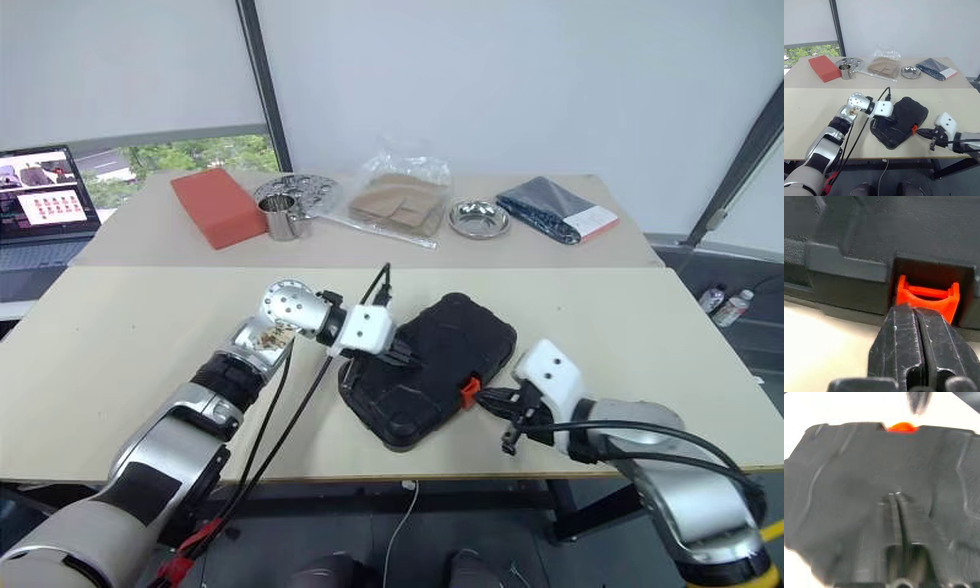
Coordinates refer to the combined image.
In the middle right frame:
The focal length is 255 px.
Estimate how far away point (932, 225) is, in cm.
11.5
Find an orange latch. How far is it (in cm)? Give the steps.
Position in the image: (925, 293)
Endpoints: (896, 295), (958, 303)
Apparent size = √((958 - 896)² + (303 - 295)²) = 63 px
Physical size ≈ 2.4 cm
Depth = focal length · physical size / apparent size = 255 · 2.4 / 63 = 9.7 cm
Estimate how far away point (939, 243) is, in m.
0.112
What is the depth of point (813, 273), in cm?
10.4
